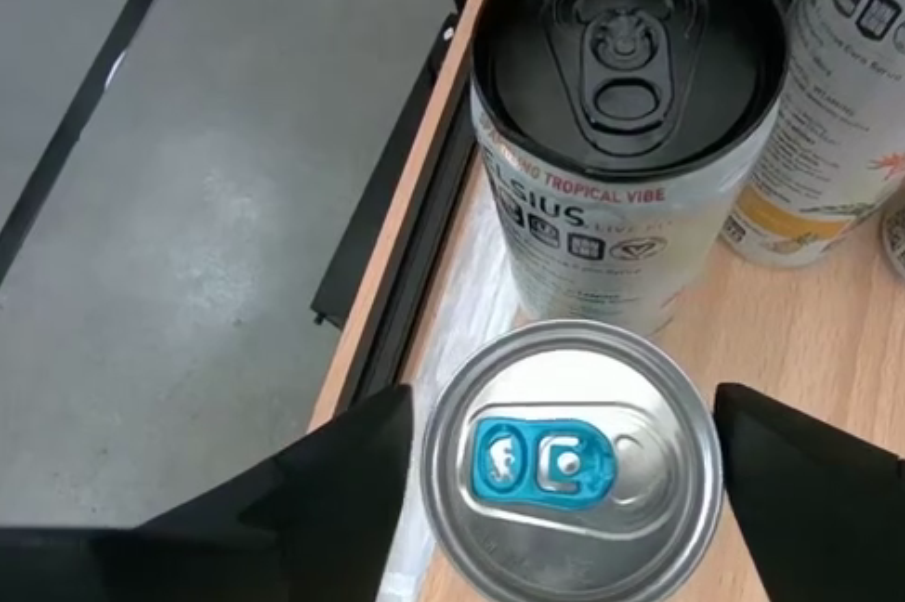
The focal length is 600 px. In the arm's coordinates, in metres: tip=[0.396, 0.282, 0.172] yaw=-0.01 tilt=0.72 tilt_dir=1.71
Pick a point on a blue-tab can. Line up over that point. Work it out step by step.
Blue-tab can: at (565, 472)
Where the gripper would land: (557, 407)
Gap right in the picture ≈ 0.001 m
Gap up in the picture ≈ -0.012 m
Picture right, in the arm's axes = (cos(yaw), sin(yaw)) = (cos(-0.01), sin(-0.01)) = (1.000, -0.010)
Picture up, in the arm's axes = (-sin(yaw), cos(yaw)) = (0.010, 1.000)
Move = gap right · picture right + gap up · picture up = 0.001 · (1.000, -0.010) + (-0.012) · (0.010, 1.000) = (0.001, -0.012) m
Goal = tip + move = (0.396, 0.282) + (0.001, -0.012) = (0.397, 0.270) m
Length of the move = √(0.001² + (-0.012)²) = 0.012 m
Already lined up (within 0.02 m)? 0.012 < 0.02, so yes
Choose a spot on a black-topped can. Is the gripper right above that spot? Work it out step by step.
Black-topped can: at (625, 121)
Where the gripper would land: (557, 407)
Gap right in the picture ≈ 0.014 m
Gap up in the picture ≈ 0.043 m
Picture right, in the arm's axes = (cos(yaw), sin(yaw)) = (cos(-0.01), sin(-0.01)) = (1.000, -0.010)
Picture up, in the arm's axes = (-sin(yaw), cos(yaw)) = (0.010, 1.000)
Move = gap right · picture right + gap up · picture up = 0.014 · (1.000, -0.010) + 0.043 · (0.010, 1.000) = (0.014, 0.043) m
Goal = tip + move = (0.396, 0.282) + (0.014, 0.043) = (0.410, 0.325) m
Length of the move = √(0.014² + 0.043²) = 0.045 m
Lined up (within 0.02 m)? 0.045 ≥ 0.02, so no
